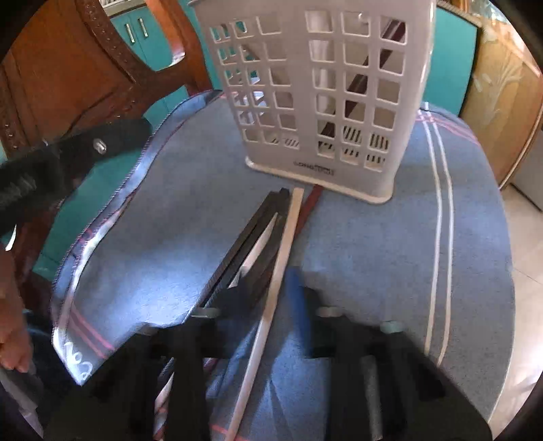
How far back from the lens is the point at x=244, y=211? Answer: 6.4 inches.
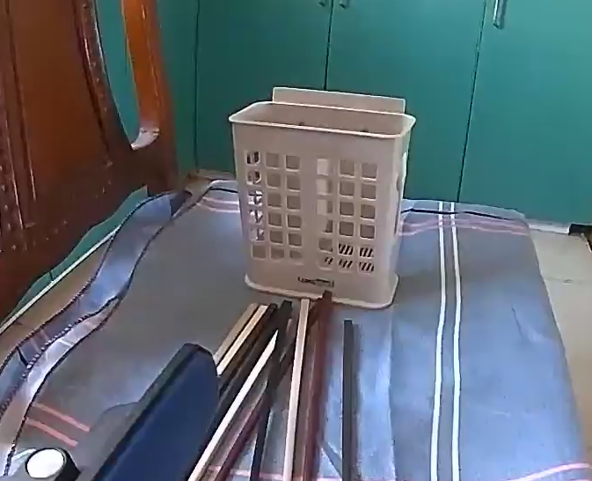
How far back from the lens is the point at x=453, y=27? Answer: 52.3 inches.
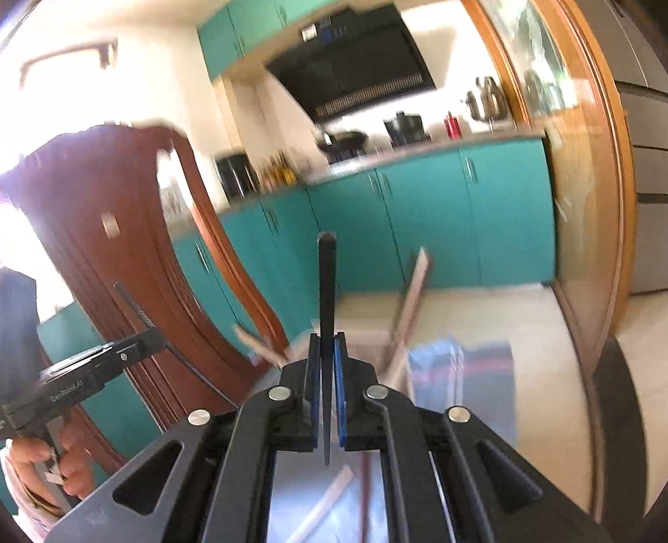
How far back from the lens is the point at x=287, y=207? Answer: 51.5 inches.
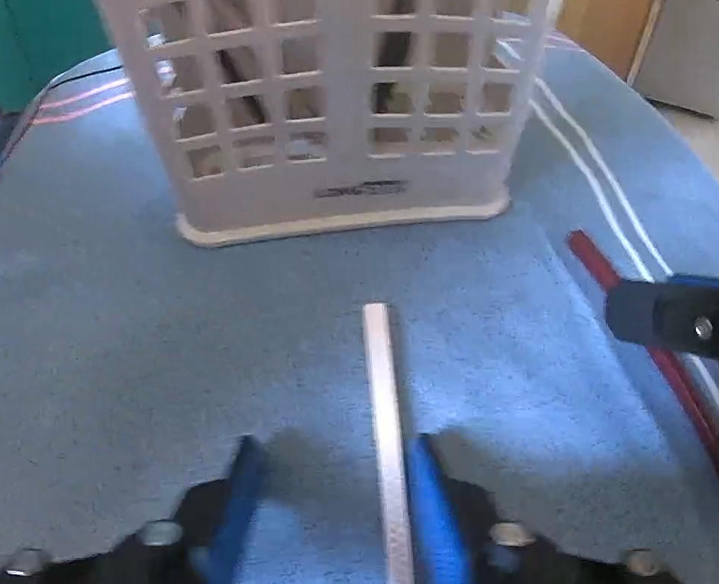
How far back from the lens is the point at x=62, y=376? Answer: 5.1 inches.
